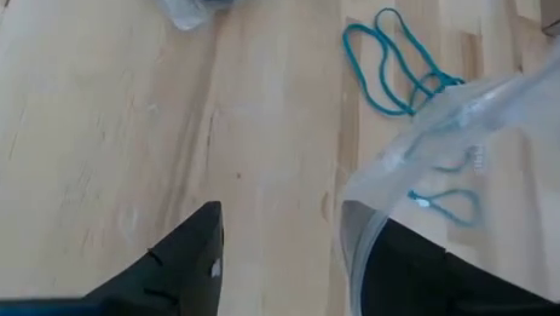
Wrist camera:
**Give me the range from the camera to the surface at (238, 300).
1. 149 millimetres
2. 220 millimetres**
2. 220 millimetres

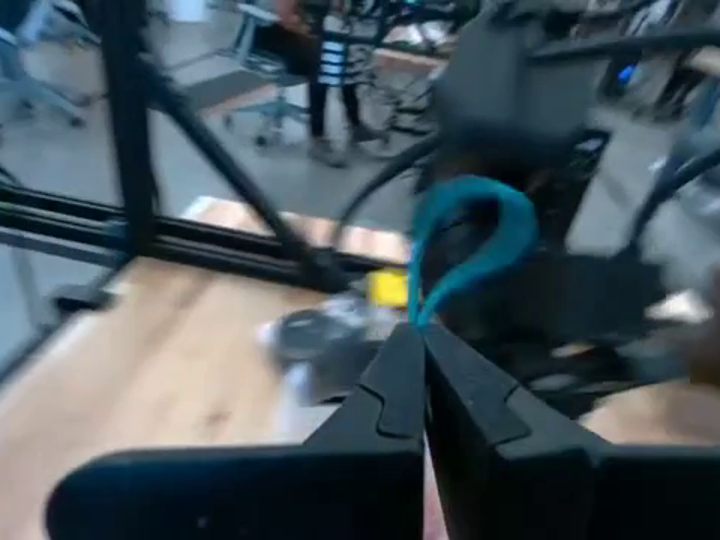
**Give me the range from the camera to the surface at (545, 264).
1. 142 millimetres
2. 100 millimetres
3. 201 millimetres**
3. 201 millimetres

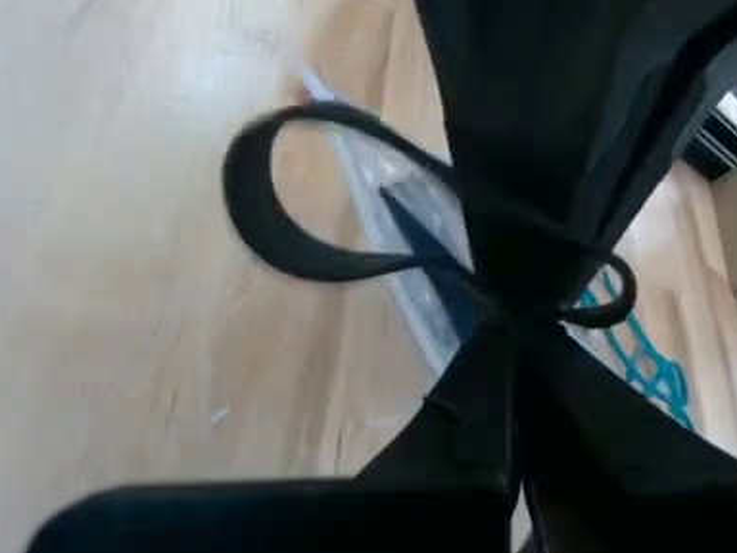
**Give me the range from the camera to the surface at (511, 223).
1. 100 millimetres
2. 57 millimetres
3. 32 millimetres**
1. 100 millimetres

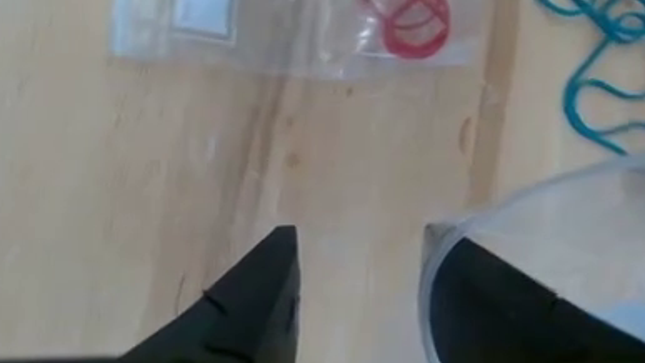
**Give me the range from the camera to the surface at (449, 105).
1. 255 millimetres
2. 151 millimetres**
1. 255 millimetres

